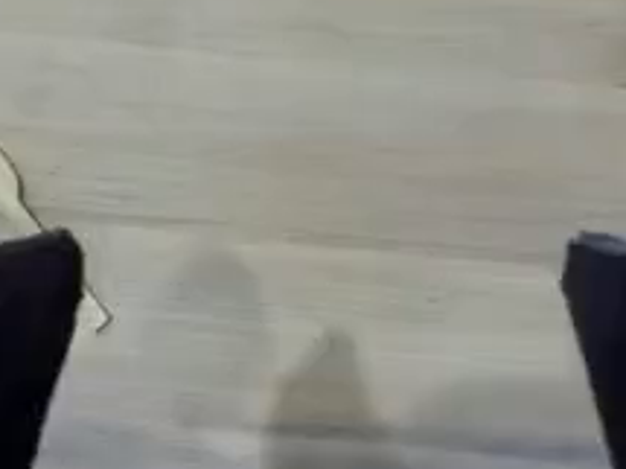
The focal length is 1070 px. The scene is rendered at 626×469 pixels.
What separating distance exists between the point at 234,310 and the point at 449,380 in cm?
10.6

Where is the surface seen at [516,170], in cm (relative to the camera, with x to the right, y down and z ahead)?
(9.8, -3.1, 51.2)

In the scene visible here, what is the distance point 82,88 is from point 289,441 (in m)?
0.197

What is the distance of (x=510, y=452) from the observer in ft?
1.614

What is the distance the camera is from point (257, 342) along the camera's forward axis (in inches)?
19.74

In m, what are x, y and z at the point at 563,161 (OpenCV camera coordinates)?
(0.121, -0.035, 0.512)

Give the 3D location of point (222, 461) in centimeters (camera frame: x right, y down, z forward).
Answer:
(-4.1, 10.4, 49.4)

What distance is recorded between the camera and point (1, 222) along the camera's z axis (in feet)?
1.677

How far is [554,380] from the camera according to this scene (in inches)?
19.55

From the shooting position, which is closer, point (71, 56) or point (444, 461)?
point (444, 461)

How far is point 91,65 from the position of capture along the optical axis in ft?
1.716

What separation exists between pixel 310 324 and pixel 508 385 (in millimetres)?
96

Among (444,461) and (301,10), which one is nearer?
(444,461)

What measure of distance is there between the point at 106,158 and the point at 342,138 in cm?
11.5

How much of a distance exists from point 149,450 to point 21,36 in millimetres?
212

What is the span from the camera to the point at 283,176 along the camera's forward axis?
0.513 meters

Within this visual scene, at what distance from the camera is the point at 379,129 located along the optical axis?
0.516m

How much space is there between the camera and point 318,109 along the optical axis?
0.518m

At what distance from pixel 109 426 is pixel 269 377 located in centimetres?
7.7

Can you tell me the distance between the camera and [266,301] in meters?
0.504
